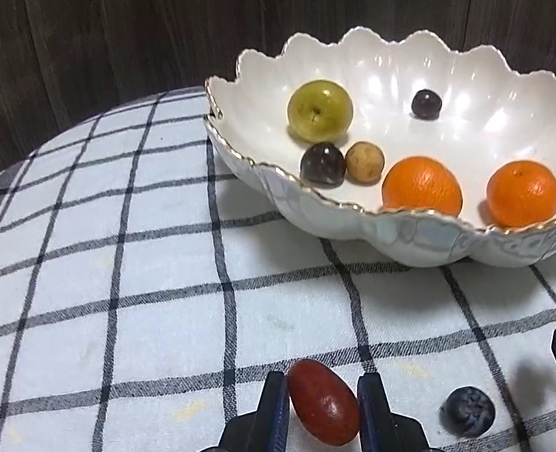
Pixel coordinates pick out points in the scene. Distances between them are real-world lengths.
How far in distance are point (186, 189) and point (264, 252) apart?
8.7cm

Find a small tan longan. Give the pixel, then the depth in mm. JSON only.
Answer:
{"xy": [365, 162], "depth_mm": 244}

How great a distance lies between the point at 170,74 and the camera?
1.983 ft

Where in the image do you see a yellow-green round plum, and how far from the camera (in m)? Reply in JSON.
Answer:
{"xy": [319, 110], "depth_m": 0.271}

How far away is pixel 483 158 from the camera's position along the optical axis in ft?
0.92

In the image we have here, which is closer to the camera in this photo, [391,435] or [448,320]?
[391,435]

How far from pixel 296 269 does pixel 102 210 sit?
147 millimetres

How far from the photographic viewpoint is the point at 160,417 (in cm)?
15.0

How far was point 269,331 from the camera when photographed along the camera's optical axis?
0.18m

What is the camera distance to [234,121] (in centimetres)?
24.9

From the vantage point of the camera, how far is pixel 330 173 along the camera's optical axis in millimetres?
247

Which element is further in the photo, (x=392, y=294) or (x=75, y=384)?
(x=392, y=294)

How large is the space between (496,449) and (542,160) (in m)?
0.23

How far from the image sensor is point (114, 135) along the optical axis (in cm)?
34.6

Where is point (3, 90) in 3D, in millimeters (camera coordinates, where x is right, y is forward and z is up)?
(-346, 394, 181)

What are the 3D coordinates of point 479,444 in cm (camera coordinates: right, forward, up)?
(8.1, 12.8, -8.7)

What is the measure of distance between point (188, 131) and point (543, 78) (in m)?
0.31

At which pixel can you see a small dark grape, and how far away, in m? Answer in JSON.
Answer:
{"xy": [426, 103], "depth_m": 0.315}

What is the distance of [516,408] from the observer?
13.7 cm

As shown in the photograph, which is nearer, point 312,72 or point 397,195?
point 397,195
